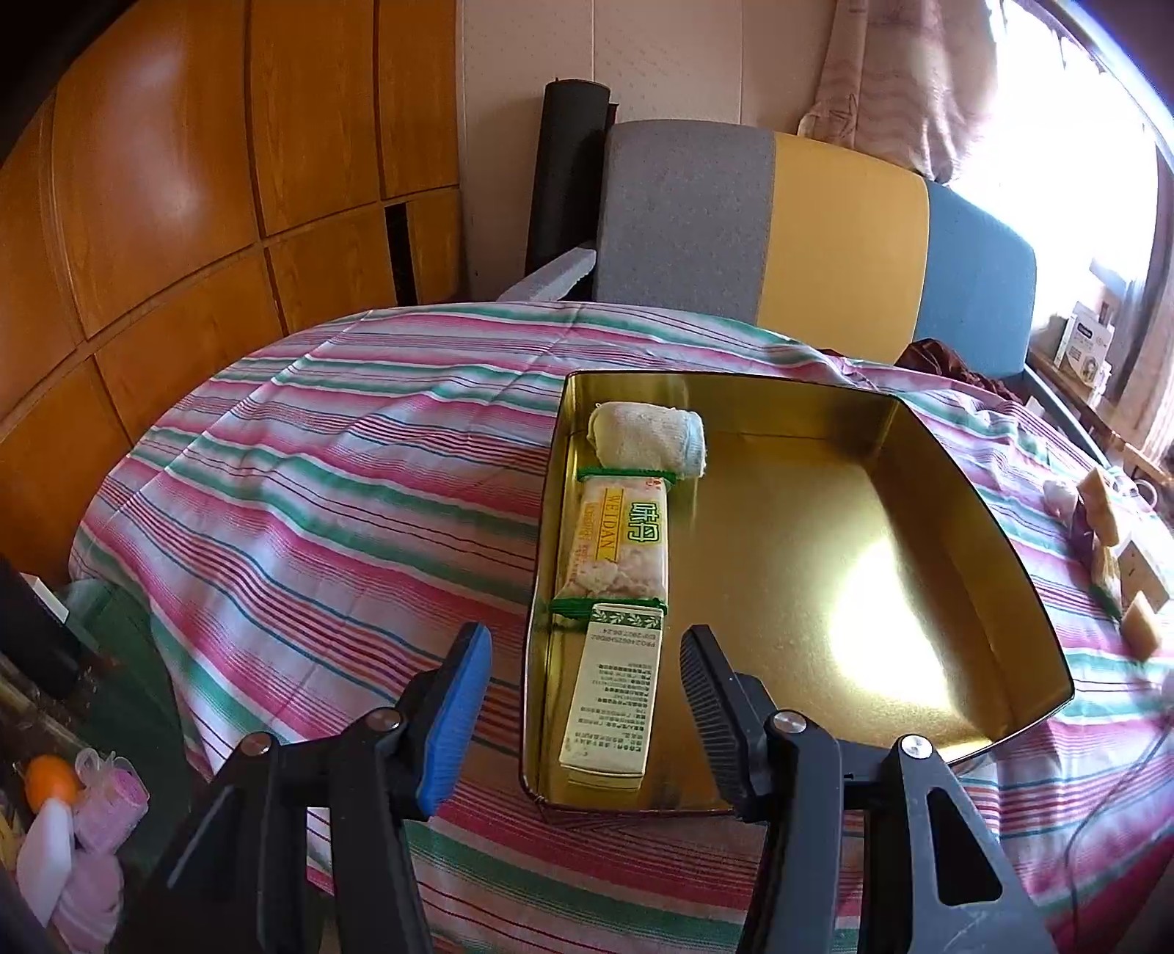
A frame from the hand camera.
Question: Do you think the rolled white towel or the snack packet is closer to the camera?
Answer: The snack packet.

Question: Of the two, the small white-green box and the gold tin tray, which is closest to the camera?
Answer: The small white-green box.

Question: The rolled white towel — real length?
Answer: 76 millimetres.

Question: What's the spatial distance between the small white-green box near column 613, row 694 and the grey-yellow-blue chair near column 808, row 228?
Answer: 1007 millimetres.

